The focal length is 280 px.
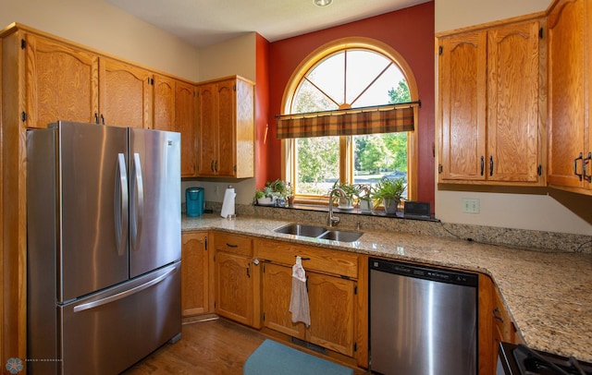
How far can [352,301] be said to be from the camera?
6.50ft

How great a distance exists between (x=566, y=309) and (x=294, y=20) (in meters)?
2.97

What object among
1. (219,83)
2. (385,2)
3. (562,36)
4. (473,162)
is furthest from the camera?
(219,83)

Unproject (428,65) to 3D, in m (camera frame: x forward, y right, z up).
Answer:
(2.49, 1.19, 1.10)

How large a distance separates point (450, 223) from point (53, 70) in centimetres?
309

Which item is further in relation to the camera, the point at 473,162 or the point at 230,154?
the point at 230,154

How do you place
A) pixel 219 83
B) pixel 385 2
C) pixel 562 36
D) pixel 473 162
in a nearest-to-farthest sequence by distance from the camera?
pixel 562 36 → pixel 473 162 → pixel 385 2 → pixel 219 83

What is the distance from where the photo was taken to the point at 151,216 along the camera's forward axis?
2088mm

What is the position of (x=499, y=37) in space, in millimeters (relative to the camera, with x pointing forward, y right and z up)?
(1780, 1303, 960)

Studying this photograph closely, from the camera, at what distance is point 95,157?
1.75 metres

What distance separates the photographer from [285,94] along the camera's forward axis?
10.6 ft

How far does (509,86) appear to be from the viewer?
5.78 feet

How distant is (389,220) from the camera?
2.41 m

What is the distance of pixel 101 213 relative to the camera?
179 cm

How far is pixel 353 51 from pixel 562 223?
2304mm

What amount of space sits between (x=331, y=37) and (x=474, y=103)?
1708mm

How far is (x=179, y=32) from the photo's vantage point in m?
3.10

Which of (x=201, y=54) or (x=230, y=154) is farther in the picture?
(x=201, y=54)

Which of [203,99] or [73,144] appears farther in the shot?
[203,99]

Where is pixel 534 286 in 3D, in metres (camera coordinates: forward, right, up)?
(1.32, 1.12, -0.47)

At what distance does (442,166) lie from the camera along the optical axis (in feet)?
6.54

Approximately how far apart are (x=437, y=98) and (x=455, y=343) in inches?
63.0

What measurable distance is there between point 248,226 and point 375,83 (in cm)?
190
